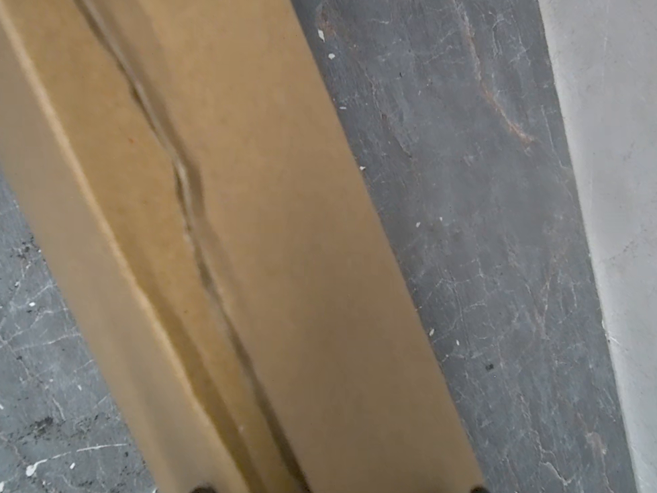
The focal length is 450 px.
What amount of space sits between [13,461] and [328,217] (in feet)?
0.626

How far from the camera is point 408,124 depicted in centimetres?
33.4

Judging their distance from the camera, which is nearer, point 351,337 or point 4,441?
point 351,337

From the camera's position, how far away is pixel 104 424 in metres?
0.211

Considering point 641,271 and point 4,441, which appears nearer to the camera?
point 4,441

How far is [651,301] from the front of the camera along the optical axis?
0.432 m

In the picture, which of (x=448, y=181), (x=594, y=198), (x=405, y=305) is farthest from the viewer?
(x=594, y=198)

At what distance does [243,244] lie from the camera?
0.077 metres

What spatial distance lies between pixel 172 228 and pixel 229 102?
0.078 feet

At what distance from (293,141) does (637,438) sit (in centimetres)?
52.4

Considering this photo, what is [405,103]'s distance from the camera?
0.335 m

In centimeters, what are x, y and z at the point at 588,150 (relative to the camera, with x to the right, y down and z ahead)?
(26.4, -9.1, 45.2)

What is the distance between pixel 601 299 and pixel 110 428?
45.2 cm

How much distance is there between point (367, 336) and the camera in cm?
8.9

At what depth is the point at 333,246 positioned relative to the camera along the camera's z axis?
88 millimetres

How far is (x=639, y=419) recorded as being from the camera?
1.477ft

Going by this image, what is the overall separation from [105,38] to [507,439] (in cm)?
36.7

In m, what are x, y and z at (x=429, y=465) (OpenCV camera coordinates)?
(0.021, 0.042, 0.092)

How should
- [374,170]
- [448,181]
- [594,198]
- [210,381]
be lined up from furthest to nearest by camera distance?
[594,198]
[448,181]
[374,170]
[210,381]

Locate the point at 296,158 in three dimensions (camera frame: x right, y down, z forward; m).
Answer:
(-0.006, -0.016, 0.087)

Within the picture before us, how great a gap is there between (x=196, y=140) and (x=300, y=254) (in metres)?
0.026

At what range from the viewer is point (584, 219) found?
45.4 cm

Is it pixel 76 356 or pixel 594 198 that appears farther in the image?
pixel 594 198
